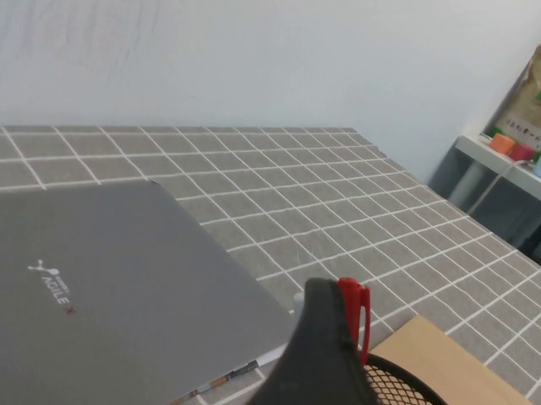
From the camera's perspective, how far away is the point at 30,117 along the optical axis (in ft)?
1.595

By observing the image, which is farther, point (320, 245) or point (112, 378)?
point (320, 245)

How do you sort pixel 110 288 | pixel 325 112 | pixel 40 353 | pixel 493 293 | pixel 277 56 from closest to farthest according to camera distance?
pixel 40 353 → pixel 110 288 → pixel 493 293 → pixel 277 56 → pixel 325 112

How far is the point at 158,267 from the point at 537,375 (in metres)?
0.339

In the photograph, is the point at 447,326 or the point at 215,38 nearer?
the point at 447,326

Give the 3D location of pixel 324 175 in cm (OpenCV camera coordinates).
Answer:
(7.5, -4.4, 65.3)

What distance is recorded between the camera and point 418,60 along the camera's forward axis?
0.855 metres

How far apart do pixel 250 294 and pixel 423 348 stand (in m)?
0.150

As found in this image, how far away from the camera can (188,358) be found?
323 millimetres

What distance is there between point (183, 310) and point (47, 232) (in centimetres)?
11.6

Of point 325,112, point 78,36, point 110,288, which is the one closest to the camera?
point 110,288

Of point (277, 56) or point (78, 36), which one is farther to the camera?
point (277, 56)

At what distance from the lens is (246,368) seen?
0.332 metres

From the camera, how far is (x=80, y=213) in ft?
1.336

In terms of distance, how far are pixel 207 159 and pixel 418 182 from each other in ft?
1.128

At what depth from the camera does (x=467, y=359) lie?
429mm

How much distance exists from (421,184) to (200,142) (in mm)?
343

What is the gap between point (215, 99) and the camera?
0.621 meters

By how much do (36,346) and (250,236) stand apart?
218 mm

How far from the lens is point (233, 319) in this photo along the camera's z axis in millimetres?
366

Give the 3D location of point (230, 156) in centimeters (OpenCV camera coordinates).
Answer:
(-4.1, -6.2, 59.9)

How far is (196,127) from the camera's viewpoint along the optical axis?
24.82 inches

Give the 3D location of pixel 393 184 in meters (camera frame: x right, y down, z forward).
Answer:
(0.178, -0.035, 0.713)
